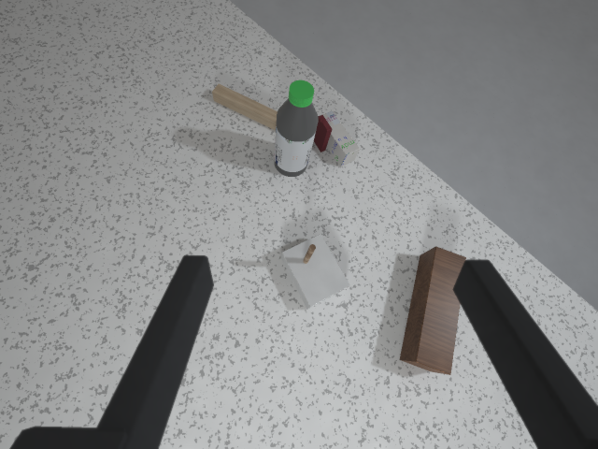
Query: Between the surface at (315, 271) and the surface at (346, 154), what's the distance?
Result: About 19.5 centimeters
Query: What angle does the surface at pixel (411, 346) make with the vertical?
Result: About 0°
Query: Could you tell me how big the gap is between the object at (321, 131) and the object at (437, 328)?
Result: About 23.1 centimeters
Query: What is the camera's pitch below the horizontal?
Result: About 68°
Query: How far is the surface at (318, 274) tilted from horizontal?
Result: About 0°
